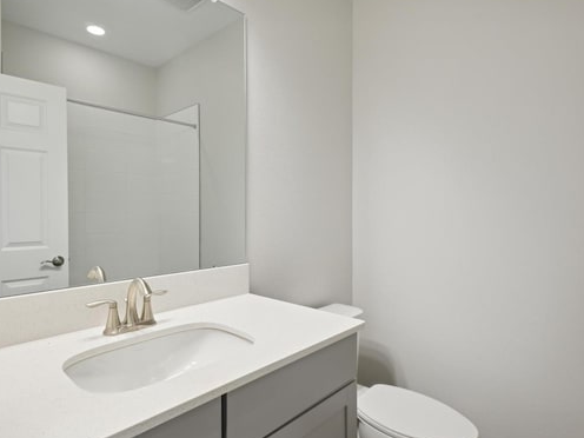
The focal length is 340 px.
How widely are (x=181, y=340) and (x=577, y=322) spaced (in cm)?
145

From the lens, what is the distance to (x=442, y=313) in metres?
1.69

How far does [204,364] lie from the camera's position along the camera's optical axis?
0.96m

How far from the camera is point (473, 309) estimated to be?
62.9 inches

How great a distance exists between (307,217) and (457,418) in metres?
0.98

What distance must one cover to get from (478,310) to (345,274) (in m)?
0.65

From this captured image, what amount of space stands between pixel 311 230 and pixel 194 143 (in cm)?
74

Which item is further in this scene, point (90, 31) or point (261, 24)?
point (261, 24)

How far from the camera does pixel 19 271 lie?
0.82 meters

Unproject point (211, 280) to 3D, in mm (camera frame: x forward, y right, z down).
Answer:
(1239, -304, 229)

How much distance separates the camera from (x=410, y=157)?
177cm

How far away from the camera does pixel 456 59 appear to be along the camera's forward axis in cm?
162

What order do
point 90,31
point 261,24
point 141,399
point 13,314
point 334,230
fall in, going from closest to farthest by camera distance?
point 141,399, point 13,314, point 90,31, point 261,24, point 334,230

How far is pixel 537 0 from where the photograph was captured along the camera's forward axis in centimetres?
143

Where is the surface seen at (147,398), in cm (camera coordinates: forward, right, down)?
(57, -25, 31)

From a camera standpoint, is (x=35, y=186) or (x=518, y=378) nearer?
(x=35, y=186)

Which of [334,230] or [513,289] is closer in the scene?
[513,289]

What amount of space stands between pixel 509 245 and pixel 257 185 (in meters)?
1.09

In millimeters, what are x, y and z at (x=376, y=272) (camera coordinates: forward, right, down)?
(1905, 453, 293)

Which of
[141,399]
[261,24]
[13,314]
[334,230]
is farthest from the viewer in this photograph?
[334,230]

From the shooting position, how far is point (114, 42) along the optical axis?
1013mm

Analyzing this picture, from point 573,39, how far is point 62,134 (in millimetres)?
1820

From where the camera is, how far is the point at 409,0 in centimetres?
175
